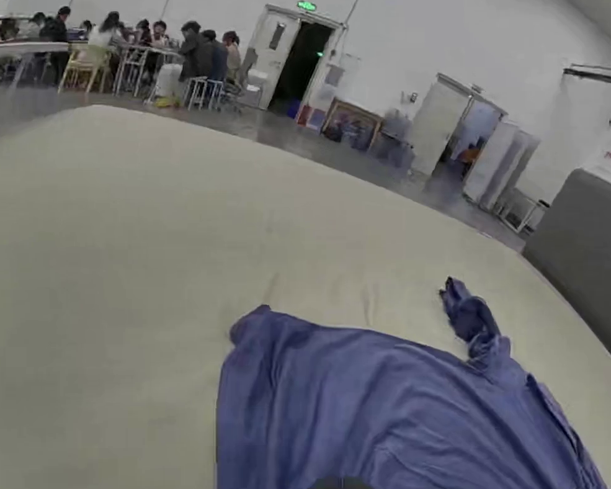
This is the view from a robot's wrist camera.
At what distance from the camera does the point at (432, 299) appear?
Its depth is about 63.1 centimeters.
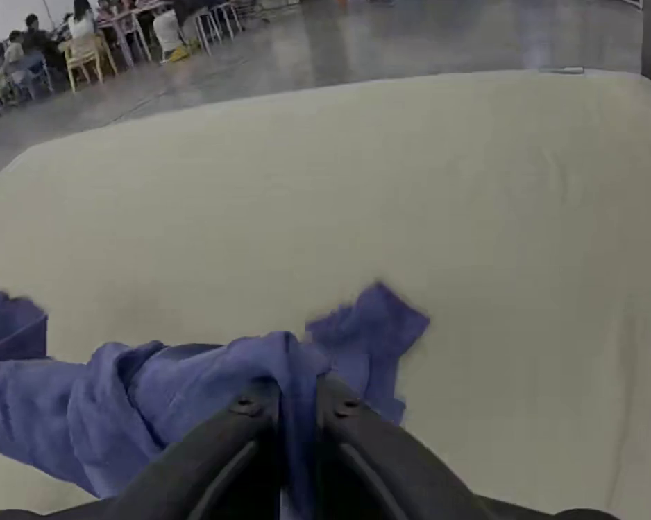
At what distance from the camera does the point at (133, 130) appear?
Its depth is about 96.4 centimeters.
